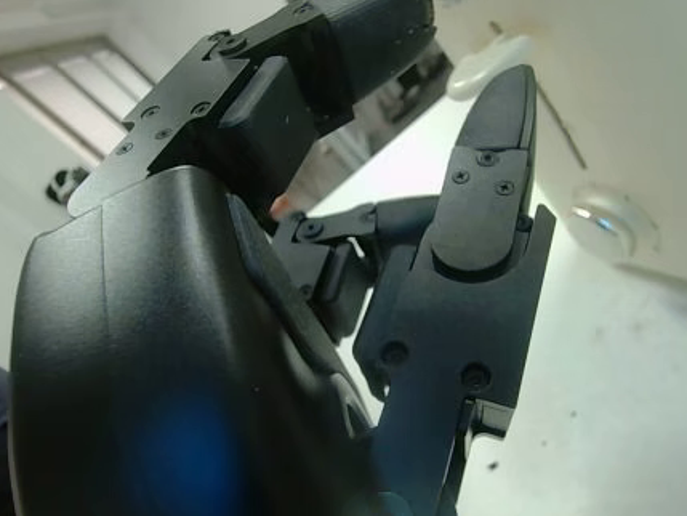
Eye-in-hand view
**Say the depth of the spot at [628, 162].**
15.5 centimeters

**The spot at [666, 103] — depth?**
13.2 centimeters

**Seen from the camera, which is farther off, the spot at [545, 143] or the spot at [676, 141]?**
the spot at [545, 143]

